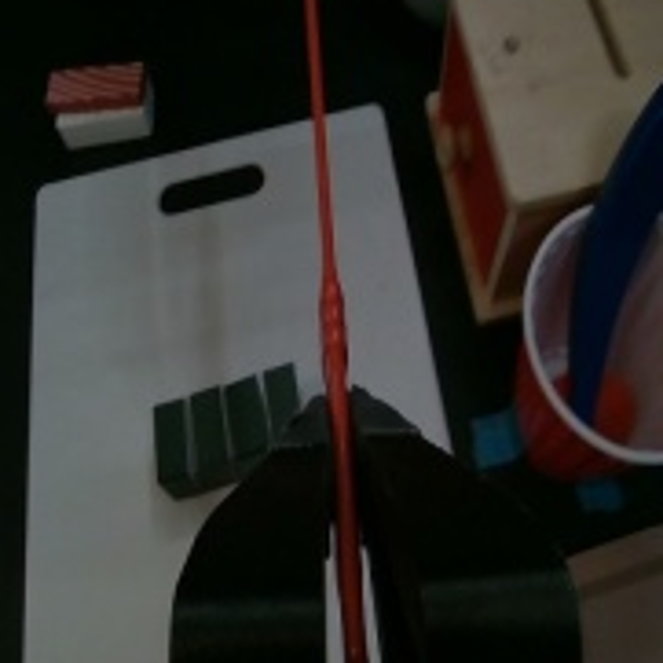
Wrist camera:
<question>Camera-wise, the spot @ 239,434 or the board @ 137,331, which is closer? Reply in plain English.</question>
<answer>That would be the spot @ 239,434.</answer>
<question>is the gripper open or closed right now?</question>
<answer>It's closed on a thin red object.</answer>
<question>For the spot at pixel 261,287 and the spot at pixel 595,287, which is farther from the camera? Reply in plain English.</question>
<answer>The spot at pixel 261,287 is farther.</answer>
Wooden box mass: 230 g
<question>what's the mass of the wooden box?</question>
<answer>230 g</answer>
<question>Checking: how far is the spot @ 628,236 from my camera right now? Reply in plain English.</question>
<answer>The depth is 27.9 centimeters.</answer>
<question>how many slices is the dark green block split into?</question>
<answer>Four slices</answer>
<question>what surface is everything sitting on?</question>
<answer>A dark, nearly black surface, with a white cutting board lying on it.</answer>
<question>How much distance separates the camera from the spot at pixel 38,503? Reply in plain English.</question>
<answer>Approximately 36.6 centimeters.</answer>
